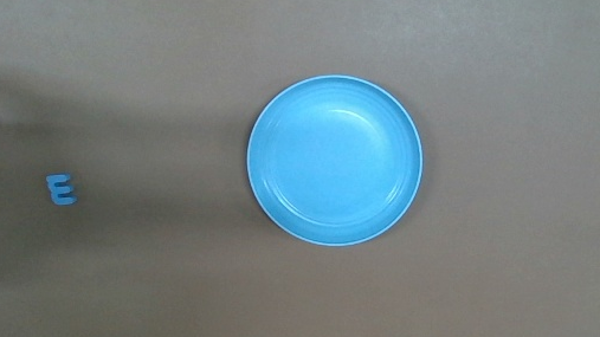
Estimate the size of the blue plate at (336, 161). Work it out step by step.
Real size ≈ 19.8 cm
Opposite edges: (246, 161), (423, 161)
Apparent size = 423 - 246 = 177 px
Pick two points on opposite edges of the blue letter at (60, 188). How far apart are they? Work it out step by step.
Real size ≈ 3.7 cm
Opposite edges: (56, 174), (65, 205)
Apparent size = sqrt((65 - 56)^2 + (205 - 174)^2) = 32 px
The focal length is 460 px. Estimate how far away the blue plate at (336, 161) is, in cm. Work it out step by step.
Distance = focal length * real size / apparent size = 460 * 19.8 / 177 = 51.5 cm
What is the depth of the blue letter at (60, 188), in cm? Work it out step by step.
Distance = focal length * real size / apparent size = 460 * 3.7 / 32 = 53.2 cm
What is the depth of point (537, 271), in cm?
58.6
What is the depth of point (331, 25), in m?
0.497
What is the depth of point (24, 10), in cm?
48.4
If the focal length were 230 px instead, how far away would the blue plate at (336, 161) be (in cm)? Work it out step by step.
Distance = focal length * real size / apparent size = 230 * 19.8 / 177 = 25.7 cm
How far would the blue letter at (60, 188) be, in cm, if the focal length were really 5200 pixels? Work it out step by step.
Distance = focal length * real size / apparent size = 5200 * 3.7 / 32 = 601.2 cm
